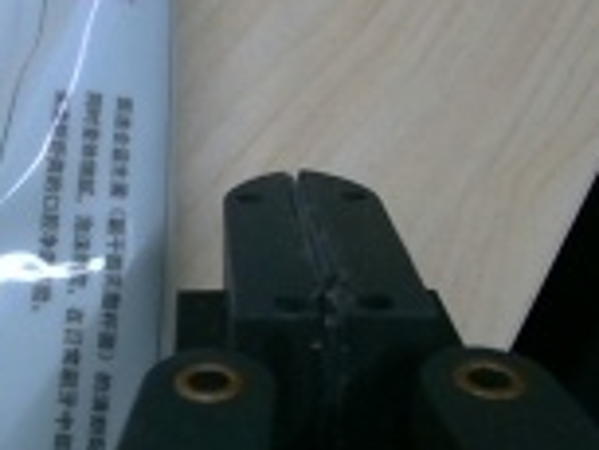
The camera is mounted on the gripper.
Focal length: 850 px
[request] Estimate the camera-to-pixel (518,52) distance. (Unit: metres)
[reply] 0.16
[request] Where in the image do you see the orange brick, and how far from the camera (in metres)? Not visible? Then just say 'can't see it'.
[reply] can't see it
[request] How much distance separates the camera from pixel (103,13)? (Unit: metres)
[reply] 0.12
